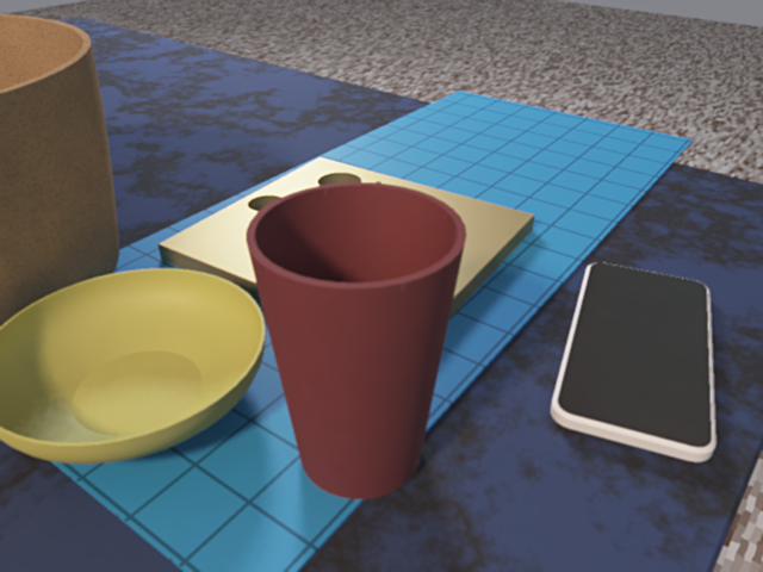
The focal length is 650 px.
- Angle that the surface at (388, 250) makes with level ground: 84 deg
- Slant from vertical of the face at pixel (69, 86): 2 deg
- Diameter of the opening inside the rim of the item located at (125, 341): 121mm
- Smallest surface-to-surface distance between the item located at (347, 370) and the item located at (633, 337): 63mm
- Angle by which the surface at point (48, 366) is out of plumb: 63 deg
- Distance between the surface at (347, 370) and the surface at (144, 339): 167mm
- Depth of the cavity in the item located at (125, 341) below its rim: 29mm
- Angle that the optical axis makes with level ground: 33 deg
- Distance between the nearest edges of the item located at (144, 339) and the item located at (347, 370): 20mm
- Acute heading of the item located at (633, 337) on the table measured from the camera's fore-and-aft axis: 22 deg
